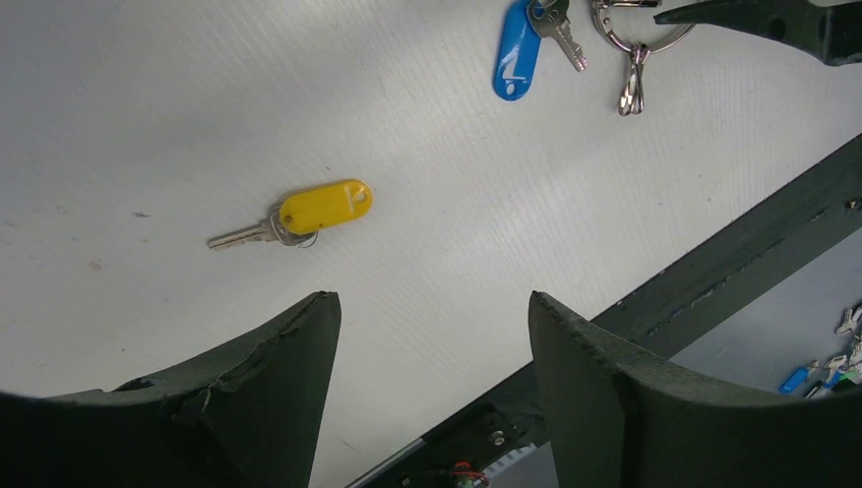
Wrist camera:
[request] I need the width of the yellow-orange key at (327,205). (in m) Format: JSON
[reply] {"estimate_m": 0.021}
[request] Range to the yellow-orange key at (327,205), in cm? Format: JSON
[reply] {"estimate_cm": 23.2}
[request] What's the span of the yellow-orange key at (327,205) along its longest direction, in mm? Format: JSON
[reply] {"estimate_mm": 49}
